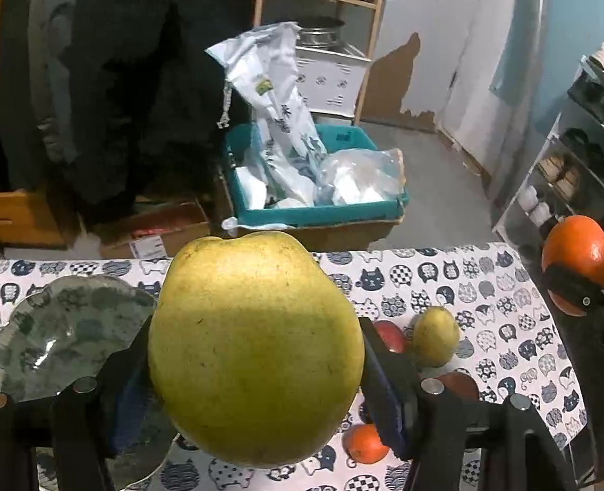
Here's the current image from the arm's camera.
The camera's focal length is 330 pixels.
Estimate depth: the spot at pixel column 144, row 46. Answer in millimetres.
The z-distance from the camera to the spot at pixel column 144, row 46 is 392 millimetres.
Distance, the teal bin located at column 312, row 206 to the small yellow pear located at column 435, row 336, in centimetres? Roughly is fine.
Between the teal bin located at column 312, row 206 and the small yellow pear located at column 435, row 336, the distance is 31 centimetres.
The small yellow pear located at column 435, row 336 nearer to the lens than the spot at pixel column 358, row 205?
Yes
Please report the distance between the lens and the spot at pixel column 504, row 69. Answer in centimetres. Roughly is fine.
In camera coordinates, the spot at pixel column 504, row 69 has a depth of 132 centimetres.
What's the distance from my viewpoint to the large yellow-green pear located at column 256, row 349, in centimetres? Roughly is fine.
Measured from the camera, the large yellow-green pear located at column 256, row 349 is 8 centimetres away.
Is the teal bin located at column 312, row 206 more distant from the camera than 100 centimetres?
No
